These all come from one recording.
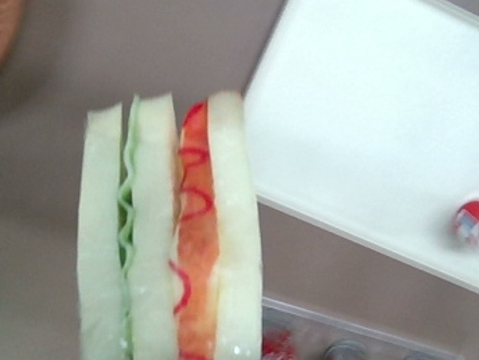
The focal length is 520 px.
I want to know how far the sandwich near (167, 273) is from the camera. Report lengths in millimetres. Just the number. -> 136
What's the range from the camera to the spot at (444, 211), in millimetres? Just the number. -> 578
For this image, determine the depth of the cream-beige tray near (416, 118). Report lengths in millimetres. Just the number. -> 548
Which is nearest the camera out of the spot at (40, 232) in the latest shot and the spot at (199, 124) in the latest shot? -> spot at (199, 124) in the latest shot
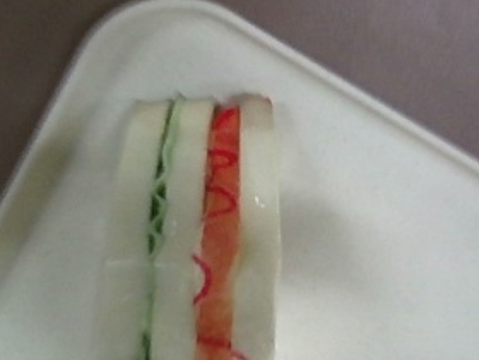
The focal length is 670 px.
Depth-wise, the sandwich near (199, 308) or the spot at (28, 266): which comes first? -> sandwich near (199, 308)
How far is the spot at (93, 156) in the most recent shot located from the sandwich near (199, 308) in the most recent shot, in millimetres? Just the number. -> 73
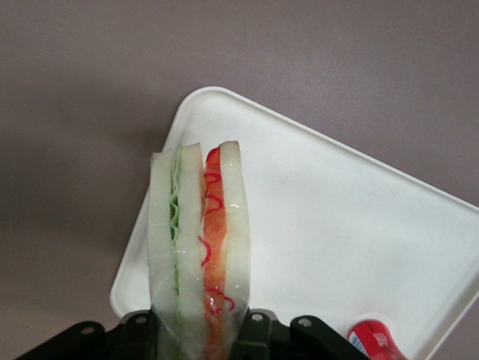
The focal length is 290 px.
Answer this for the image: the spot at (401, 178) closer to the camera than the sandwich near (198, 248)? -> No
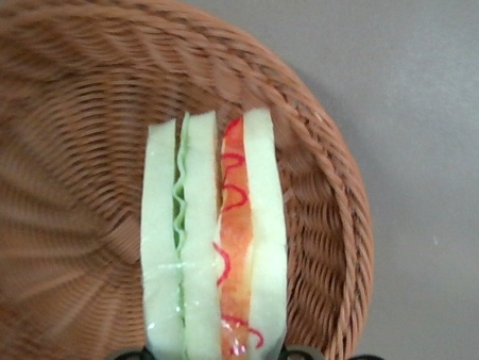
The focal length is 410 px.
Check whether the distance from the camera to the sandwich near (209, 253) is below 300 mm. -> Yes
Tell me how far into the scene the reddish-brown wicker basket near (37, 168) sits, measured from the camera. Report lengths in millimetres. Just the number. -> 261
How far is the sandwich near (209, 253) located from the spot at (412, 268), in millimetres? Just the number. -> 179
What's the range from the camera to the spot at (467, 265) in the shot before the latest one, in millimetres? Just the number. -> 313
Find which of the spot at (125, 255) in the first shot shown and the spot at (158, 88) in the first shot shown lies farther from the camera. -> spot at (158, 88) in the first shot shown
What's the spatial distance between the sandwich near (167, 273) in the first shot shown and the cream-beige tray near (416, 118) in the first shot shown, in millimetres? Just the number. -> 469
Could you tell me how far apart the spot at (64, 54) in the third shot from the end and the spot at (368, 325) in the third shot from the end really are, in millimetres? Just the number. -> 146
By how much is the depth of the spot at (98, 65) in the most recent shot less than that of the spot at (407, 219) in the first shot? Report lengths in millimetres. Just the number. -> 346
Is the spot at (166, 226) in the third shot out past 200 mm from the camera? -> No
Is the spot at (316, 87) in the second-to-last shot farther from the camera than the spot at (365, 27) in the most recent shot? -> Yes
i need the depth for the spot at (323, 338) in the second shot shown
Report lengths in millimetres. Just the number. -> 253
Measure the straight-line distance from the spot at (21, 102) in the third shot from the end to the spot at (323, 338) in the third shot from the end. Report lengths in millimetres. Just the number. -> 137
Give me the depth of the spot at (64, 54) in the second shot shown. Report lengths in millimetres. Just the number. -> 226
